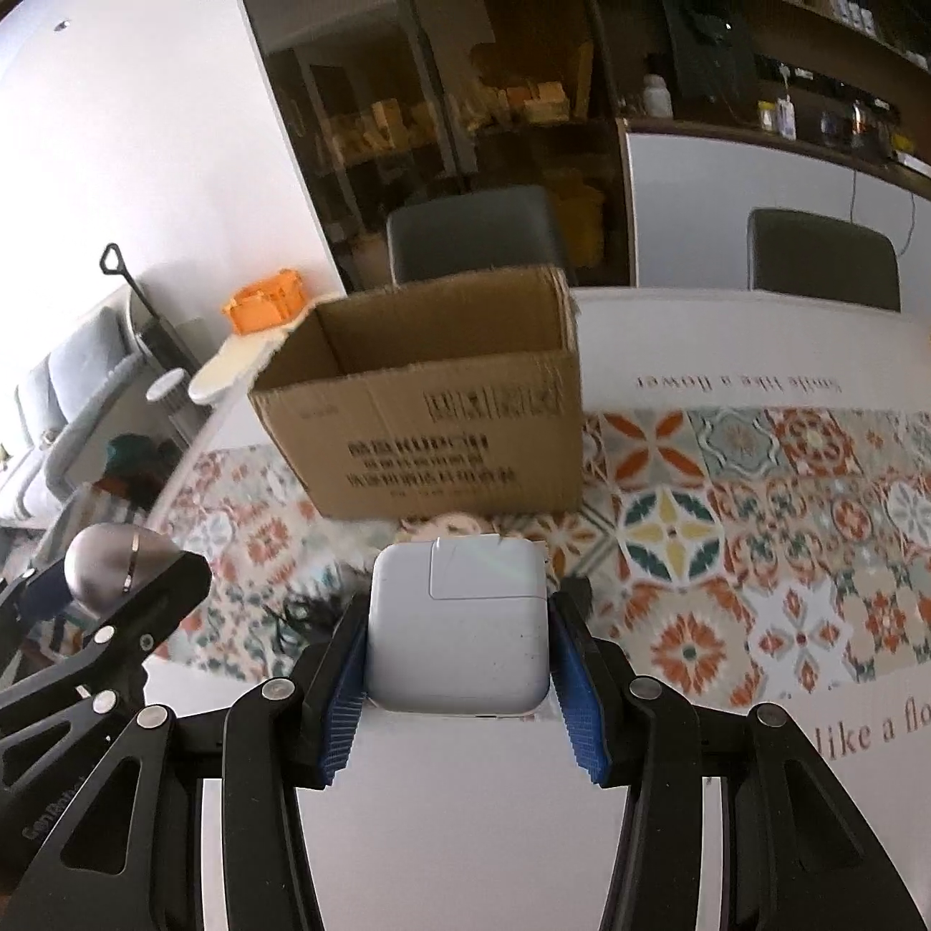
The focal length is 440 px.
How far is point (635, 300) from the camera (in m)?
0.567
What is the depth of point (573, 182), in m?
0.990
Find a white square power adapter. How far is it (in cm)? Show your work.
Pixel: (460, 625)
Edges: (369, 624), (547, 624)
Size in the image = 547 − 369 = 178 px
Real size ≈ 4.1 cm
Distance from the camera = focal length × real size ÷ size in the image = 440 × 4.1 ÷ 178 = 10.1 cm
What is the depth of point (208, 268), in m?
1.490
